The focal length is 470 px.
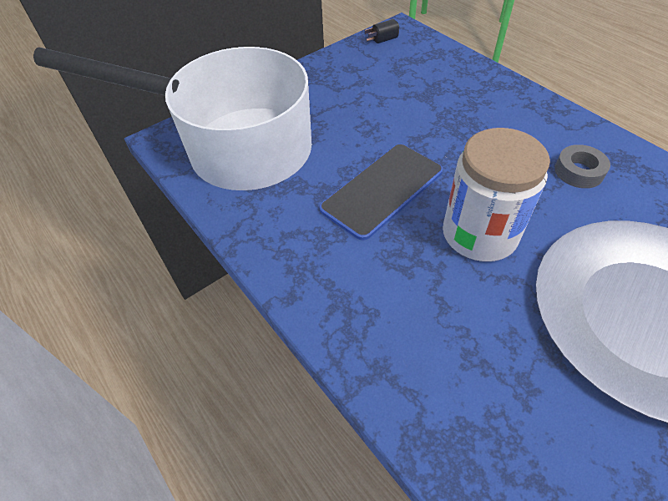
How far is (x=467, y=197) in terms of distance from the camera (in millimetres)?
452

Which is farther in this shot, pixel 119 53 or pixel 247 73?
pixel 119 53

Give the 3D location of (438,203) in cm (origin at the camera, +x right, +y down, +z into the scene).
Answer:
(12.6, -5.7, 56.6)

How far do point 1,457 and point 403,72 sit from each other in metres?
0.70

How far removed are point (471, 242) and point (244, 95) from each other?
38.6cm

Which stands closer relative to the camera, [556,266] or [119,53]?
[556,266]

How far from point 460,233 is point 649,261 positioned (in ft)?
0.67

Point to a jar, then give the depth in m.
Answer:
[494,193], 0.431 m

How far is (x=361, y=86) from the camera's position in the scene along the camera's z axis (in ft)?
2.35

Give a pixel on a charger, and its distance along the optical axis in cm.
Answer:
(383, 31), 76.9 cm

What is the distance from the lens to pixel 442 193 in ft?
1.89

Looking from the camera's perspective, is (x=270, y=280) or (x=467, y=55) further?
(x=467, y=55)

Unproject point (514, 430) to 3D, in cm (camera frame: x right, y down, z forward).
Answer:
(15.5, 15.4, 40.4)

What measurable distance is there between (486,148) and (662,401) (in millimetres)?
266

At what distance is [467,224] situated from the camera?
47.4 cm

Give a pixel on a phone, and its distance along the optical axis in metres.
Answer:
[380,191], 0.569 metres

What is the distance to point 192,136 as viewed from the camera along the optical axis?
21.17 inches

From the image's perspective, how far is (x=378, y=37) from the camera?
30.44 inches

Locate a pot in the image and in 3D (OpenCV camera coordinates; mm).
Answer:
(224, 103), at (-155, -207, 666)

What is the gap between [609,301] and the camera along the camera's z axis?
1.548 feet

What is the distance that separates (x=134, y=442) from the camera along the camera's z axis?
1.03 meters
